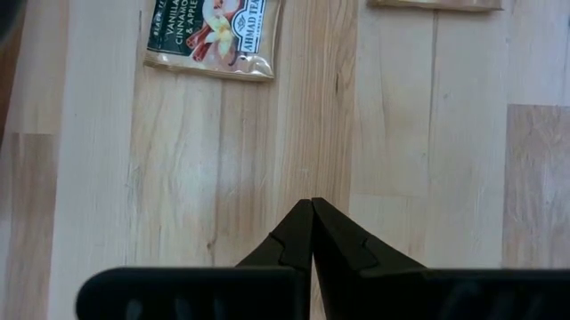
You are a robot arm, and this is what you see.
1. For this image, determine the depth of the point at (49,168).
6.8 inches
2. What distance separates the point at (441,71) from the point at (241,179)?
5.2 inches
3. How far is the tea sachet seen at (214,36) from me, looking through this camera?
6.6 inches
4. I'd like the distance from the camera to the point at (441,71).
6.5 inches
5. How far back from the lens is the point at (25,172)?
6.8 inches
